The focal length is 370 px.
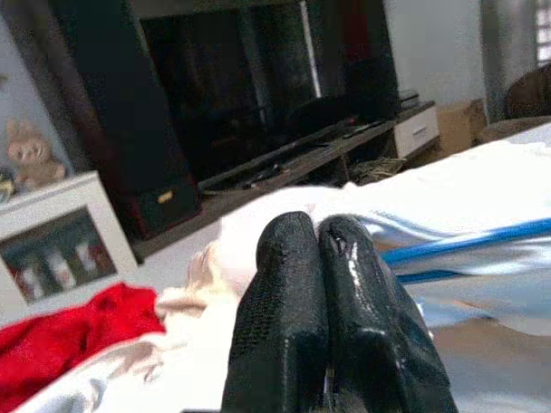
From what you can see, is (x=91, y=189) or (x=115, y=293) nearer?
(x=115, y=293)

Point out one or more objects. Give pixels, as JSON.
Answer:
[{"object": "blue bars", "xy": [484, 238]}]

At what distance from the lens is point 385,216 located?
10.4cm

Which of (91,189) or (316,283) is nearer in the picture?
(316,283)

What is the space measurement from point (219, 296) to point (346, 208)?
1.330ft

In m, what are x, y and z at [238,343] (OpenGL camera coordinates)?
(-0.006, -0.023, -0.062)

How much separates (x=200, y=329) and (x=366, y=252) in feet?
0.938

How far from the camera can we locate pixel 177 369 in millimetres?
273

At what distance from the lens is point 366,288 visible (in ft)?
0.211

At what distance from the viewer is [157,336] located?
387 mm

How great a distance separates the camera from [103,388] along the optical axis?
33.4 centimetres

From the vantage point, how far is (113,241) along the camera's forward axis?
1.126 meters

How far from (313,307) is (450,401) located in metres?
0.026

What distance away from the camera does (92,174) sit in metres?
1.095

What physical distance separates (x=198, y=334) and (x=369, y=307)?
0.289m

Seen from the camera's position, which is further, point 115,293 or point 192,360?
point 115,293

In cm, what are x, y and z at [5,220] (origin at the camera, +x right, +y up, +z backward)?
(-68.7, -3.6, -95.1)

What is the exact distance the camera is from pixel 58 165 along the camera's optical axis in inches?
49.41
